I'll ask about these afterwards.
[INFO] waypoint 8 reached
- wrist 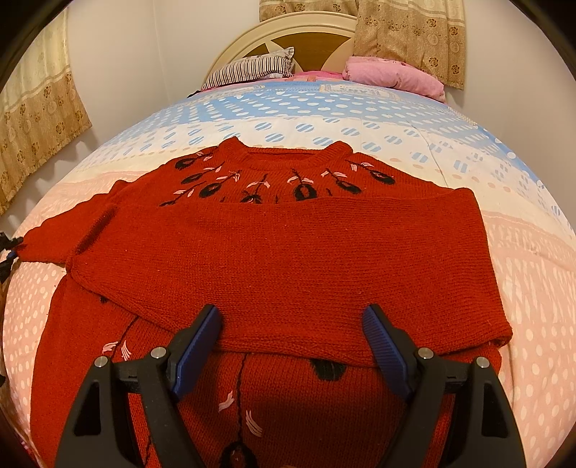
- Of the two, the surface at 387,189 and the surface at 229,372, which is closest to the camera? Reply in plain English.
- Depth-wise, of the surface at 387,189 and the surface at 229,372, the nearer is the surface at 229,372.
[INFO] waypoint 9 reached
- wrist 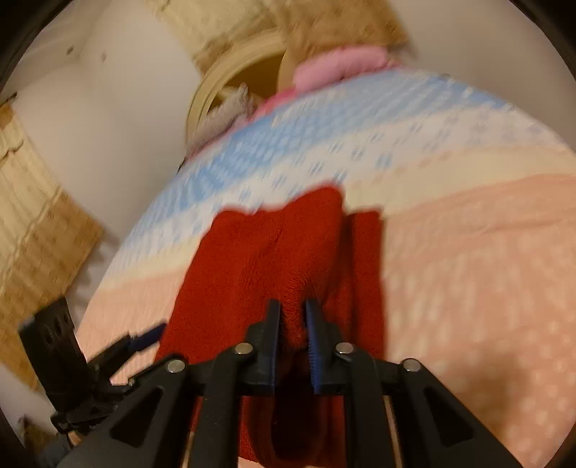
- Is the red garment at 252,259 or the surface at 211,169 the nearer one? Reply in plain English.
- Between the red garment at 252,259 and the surface at 211,169, the one that comes first in depth is the red garment at 252,259.
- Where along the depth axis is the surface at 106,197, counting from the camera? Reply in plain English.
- The z-distance from the camera to the surface at 106,197 is 141.2 cm.
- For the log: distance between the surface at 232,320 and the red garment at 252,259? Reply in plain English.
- The distance of the surface at 232,320 from the red garment at 252,259 is about 5.6 cm.
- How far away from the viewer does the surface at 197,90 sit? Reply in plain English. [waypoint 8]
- The estimated depth of the surface at 197,90 from the camera is 150.2 cm.
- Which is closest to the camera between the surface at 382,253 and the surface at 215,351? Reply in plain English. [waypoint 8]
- Of the surface at 215,351 and the surface at 382,253, the one nearer the lens is the surface at 215,351.
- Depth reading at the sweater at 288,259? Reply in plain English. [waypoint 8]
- Measured from the camera, the sweater at 288,259 is 13.4 cm away.
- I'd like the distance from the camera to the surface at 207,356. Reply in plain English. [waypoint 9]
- The distance between the lens and the surface at 207,356 is 16.5 cm.
